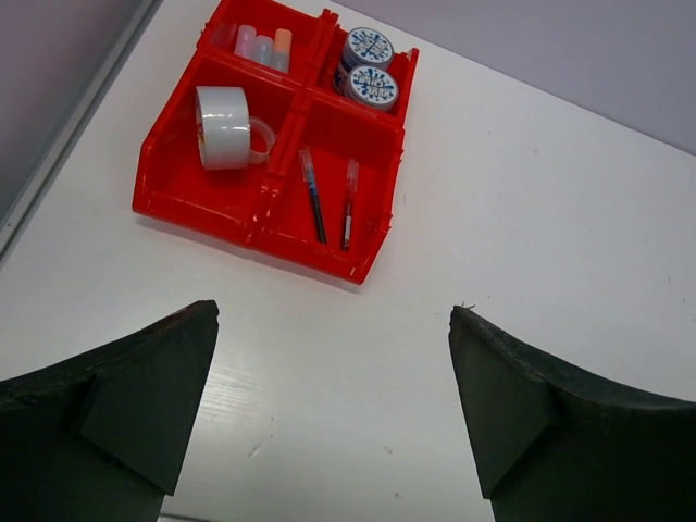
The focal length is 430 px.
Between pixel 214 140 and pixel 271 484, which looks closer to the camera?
pixel 271 484

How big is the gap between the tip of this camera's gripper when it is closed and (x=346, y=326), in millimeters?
310

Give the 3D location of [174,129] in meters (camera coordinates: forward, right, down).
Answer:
(0.415, -0.170, -0.132)

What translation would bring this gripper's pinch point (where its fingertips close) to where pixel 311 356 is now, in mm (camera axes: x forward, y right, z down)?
(284, -31, 76)

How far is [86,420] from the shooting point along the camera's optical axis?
7.7cm

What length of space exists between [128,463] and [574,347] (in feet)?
1.835

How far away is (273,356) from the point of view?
422mm

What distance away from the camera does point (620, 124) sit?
75.9 cm

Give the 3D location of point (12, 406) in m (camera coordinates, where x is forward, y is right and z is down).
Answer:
(0.060, -0.048, 0.020)

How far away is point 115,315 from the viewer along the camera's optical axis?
39.3 centimetres

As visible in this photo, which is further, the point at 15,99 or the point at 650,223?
the point at 650,223

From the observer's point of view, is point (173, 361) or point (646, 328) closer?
point (173, 361)

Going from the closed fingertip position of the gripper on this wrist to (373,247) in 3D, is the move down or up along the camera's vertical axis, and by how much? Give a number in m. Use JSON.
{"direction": "up", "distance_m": 0.034}

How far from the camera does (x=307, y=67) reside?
47.6 cm

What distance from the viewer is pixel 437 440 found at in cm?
43.8

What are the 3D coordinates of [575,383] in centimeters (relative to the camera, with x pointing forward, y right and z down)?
(7.8, 4.2, 2.2)

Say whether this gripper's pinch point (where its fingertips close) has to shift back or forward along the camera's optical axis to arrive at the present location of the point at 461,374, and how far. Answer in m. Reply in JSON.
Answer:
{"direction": "back", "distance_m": 0.018}

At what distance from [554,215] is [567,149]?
144mm

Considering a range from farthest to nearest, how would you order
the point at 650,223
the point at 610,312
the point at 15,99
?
the point at 650,223
the point at 610,312
the point at 15,99

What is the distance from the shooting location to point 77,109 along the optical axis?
1.538ft

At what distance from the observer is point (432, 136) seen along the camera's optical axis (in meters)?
0.604

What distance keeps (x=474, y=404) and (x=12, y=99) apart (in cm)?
49.4

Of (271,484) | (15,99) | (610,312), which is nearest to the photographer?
(271,484)

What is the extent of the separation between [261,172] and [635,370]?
1.765ft

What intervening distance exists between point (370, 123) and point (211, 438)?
36.0cm

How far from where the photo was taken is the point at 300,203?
0.493 meters

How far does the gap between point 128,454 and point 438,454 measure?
39.9 centimetres
